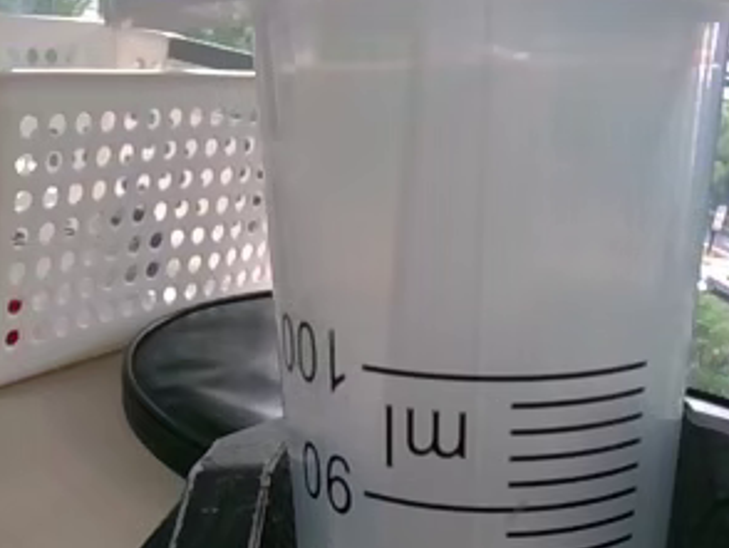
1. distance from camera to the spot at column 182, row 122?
~0.402 meters
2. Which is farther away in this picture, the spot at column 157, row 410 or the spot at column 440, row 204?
the spot at column 157, row 410
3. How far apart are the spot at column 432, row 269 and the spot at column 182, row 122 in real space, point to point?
~0.345 meters
